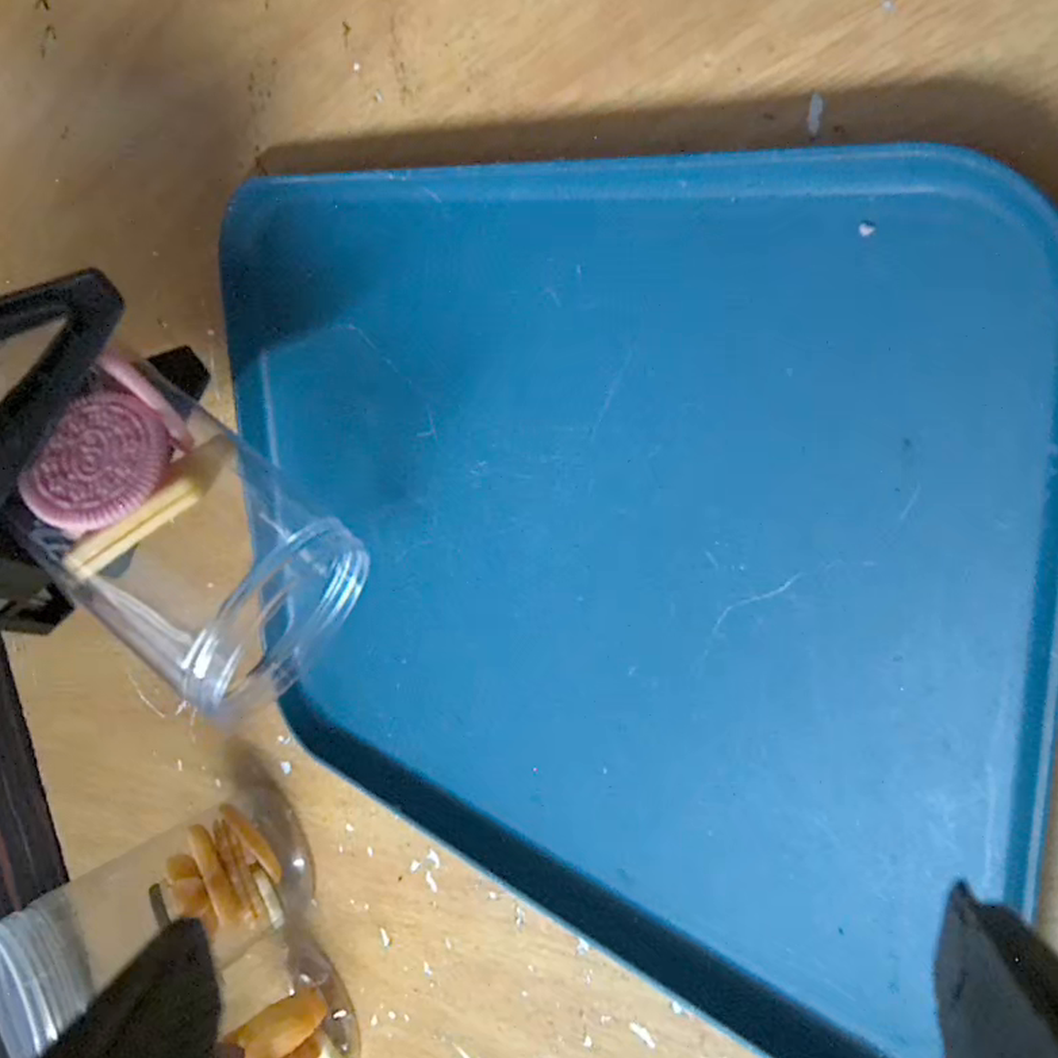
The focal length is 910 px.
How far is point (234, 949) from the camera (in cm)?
42.0
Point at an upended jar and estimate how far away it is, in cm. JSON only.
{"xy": [222, 871], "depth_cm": 41.8}
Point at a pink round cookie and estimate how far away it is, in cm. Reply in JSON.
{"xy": [96, 471], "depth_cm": 26.2}
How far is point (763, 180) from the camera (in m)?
0.206
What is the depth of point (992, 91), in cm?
17.5
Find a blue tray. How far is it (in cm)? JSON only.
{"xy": [682, 409], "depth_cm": 23.5}
